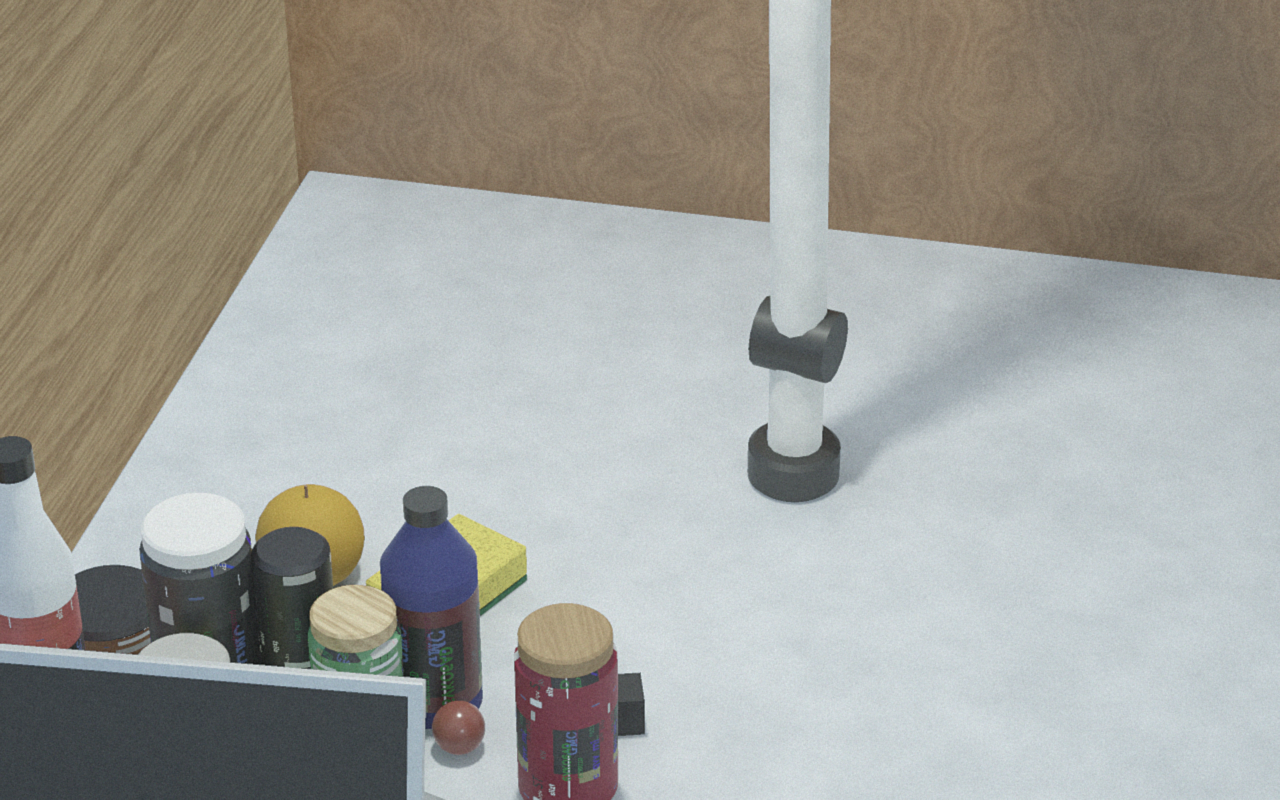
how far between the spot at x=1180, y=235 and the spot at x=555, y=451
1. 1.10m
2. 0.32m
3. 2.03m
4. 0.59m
4.
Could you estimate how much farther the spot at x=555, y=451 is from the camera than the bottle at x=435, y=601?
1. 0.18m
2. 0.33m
2.
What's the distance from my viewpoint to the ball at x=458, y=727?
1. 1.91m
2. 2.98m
1.
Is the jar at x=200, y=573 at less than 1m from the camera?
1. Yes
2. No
2.
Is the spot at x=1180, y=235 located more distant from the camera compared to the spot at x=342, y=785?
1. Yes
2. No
1.
